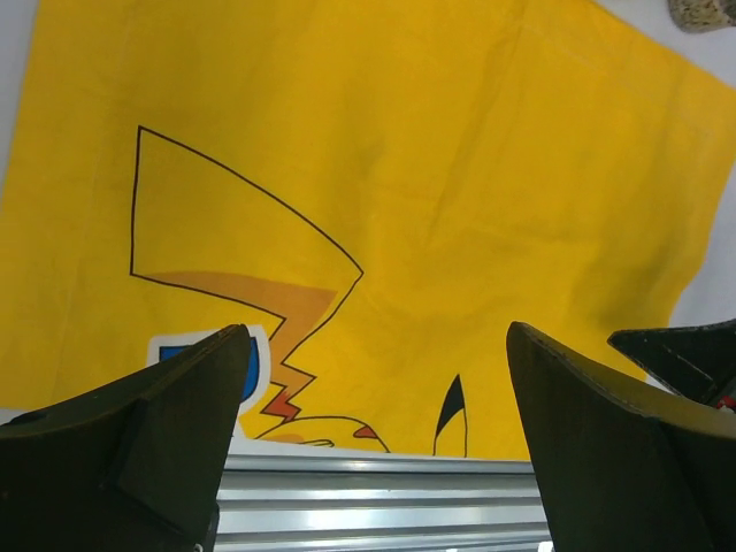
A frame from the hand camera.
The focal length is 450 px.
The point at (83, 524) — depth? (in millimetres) 70 mm
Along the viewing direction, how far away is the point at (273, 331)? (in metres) 0.320 m
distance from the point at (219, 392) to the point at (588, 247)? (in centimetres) 36.0 cm
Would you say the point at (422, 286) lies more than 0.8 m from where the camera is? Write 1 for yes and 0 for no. 0
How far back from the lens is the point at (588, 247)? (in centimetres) 39.2 cm
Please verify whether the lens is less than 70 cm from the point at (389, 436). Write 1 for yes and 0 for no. 1
